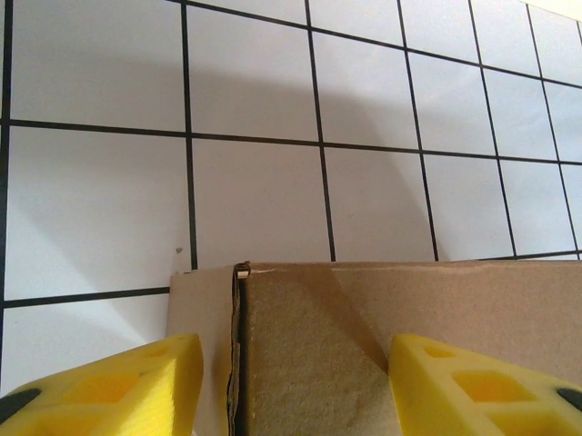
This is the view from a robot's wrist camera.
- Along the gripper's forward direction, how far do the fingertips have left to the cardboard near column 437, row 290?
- Around 0.014 metres forward.
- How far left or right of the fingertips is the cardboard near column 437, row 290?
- My estimate is 0.041 metres to the right.
